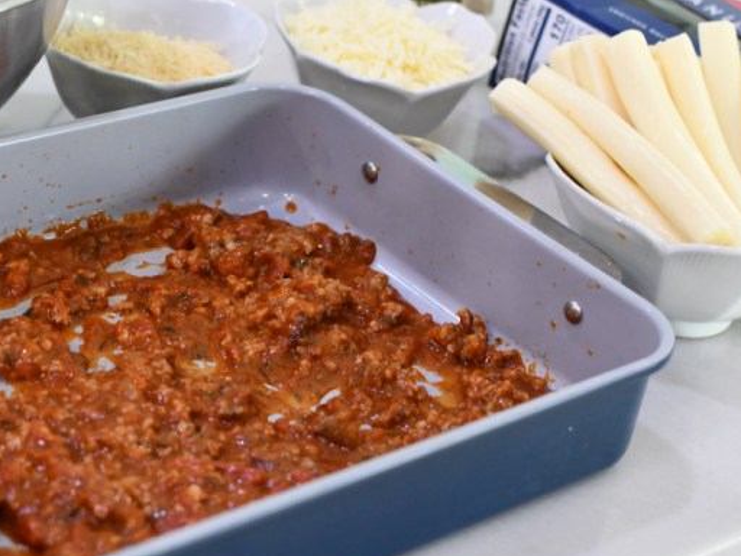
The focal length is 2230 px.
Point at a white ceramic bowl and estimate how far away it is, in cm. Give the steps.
Position in the image: (154, 19)
Edges: (47, 57), (267, 25)
Apparent span = sqrt((267 - 47)^2 + (57 - 25)^2) = 222 px
Physical span ≈ 11.8 cm
Distance from the camera = focal length * physical span / apparent span = 2230 * 11.8 / 222 = 118.5 cm
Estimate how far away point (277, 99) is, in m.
1.077
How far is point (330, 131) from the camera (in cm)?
107.2
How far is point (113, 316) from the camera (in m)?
0.994
